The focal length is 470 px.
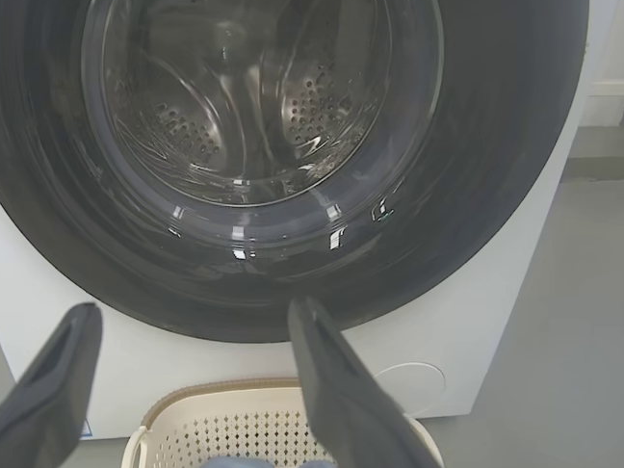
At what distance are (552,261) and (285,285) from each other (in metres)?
0.77

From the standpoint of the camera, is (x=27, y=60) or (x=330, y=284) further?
(x=330, y=284)

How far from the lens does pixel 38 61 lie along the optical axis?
0.34 metres

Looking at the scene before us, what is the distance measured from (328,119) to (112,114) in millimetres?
203

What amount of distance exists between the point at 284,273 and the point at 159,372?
0.690 ft

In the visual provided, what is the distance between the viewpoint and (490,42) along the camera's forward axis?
0.39m

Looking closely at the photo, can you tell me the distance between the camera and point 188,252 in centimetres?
44.8

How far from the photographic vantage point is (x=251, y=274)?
0.46 m

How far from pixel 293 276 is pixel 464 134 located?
0.630 feet

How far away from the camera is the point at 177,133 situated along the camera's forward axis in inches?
17.50

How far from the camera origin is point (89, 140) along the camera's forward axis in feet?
1.28

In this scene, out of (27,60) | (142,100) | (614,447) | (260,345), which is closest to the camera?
(27,60)

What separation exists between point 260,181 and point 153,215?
114 mm

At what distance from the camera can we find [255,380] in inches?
22.18

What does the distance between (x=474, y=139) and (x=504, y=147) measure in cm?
2.4

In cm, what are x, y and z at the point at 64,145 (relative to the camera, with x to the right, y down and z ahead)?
(-20.8, -7.5, 37.4)

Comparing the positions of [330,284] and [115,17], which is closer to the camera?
[115,17]

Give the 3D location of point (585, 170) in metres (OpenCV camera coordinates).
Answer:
(0.702, -0.166, 1.424)

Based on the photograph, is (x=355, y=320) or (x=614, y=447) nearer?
(x=355, y=320)

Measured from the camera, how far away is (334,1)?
402 millimetres

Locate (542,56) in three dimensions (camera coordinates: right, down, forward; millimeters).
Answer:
(164, -129, 385)

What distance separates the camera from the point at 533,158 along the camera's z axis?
0.43 m

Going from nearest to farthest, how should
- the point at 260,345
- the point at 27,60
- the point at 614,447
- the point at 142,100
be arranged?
the point at 27,60, the point at 142,100, the point at 260,345, the point at 614,447
